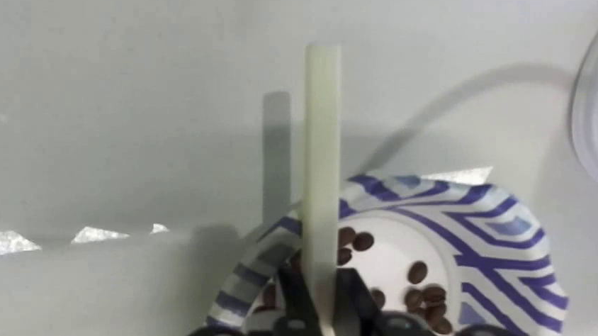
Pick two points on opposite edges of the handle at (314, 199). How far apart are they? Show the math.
True span ~ 1.1 cm
Endpoints: (302, 199), (338, 200)
Span in pixels = sqrt((338 - 302)**2 + (200 - 199)**2) = 36 px
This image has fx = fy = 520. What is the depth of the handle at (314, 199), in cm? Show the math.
Distance = focal length * true span / span in pixels = 520 * 1.1 / 36 = 15.9 cm
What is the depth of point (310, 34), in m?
0.171
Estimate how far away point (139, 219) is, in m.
0.177
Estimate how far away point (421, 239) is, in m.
0.211
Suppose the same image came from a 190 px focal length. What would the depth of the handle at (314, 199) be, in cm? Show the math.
Distance = focal length * true span / span in pixels = 190 * 1.1 / 36 = 5.8 cm
